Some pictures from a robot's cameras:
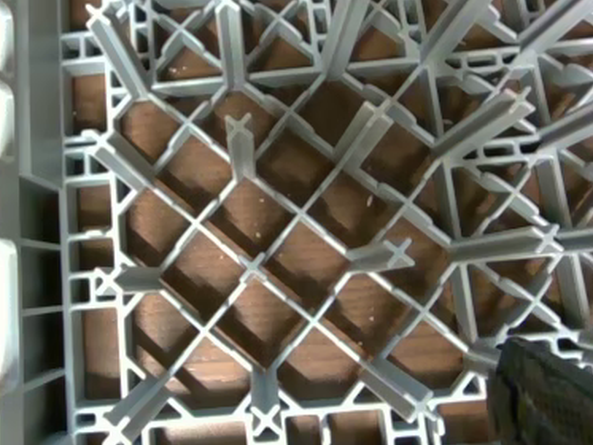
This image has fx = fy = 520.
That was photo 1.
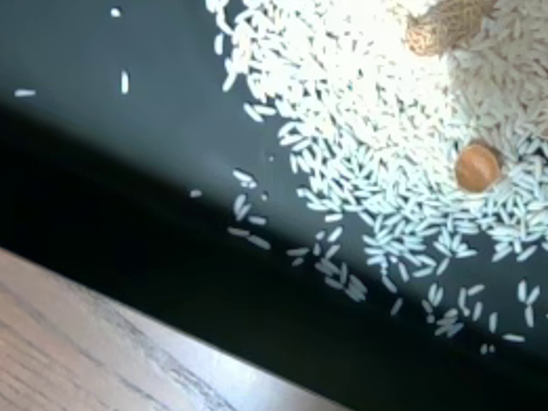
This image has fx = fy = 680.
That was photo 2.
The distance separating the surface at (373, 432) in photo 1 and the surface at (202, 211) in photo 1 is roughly 14.3 centimeters.
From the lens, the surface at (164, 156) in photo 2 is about 21.4 centimeters away.
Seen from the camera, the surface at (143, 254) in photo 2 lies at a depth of 20.2 centimeters.
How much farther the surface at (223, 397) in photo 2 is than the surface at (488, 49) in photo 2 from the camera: 6.6 centimeters.
